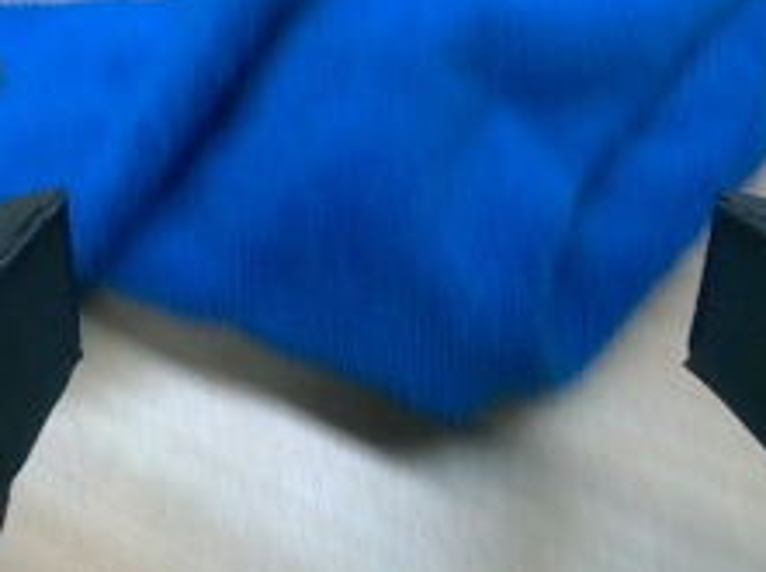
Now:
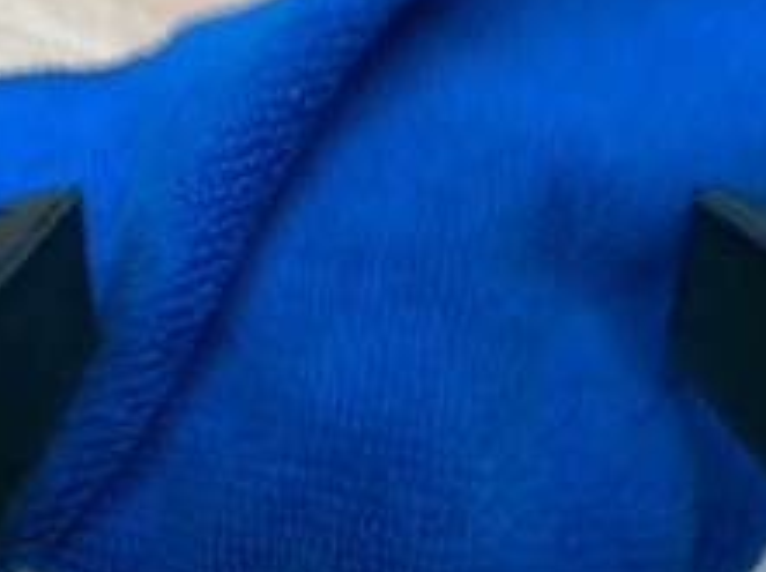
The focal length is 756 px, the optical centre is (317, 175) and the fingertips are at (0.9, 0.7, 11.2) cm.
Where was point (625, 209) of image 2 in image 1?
[523, 63]
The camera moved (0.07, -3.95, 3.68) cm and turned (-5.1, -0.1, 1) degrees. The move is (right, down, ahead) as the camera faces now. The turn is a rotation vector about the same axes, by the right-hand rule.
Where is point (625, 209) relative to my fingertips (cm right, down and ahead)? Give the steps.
In image 1: (523, 63)
Lens distortion: small
Without the rotation = (523, 63) rotated by (5.1, 0.1, -1) degrees = (525, -11)
Disparity in y = -11 - 209 = -220 px
Pixels from centre = -11 - 175 = -186 px
Depth = (focal length * move down - pixels from centre * move ahead) / disparity = (756 * (-3.95) - (-186) * 3.68) / (-220) = (-2986.2 - (-684.48)) / (-220) = -2301.72 / (-220) = 10.5 cm
Right of the camera = (x - centre x) * depth / focal length = (625 - 317) * 10.5 / 756 = 4.3 cm
Down from the camera = (y - centre y) * depth / focal length = (209 - 175) * 10.5 / 756 = 0.5 cm
Offset = (right, down, depth) - fingertips = (4.3, 0.5, 10.5) - (0.9, 0.7, 11.2) = (3.4, -0.2, -0.7) cm
Between the fingers? maybe
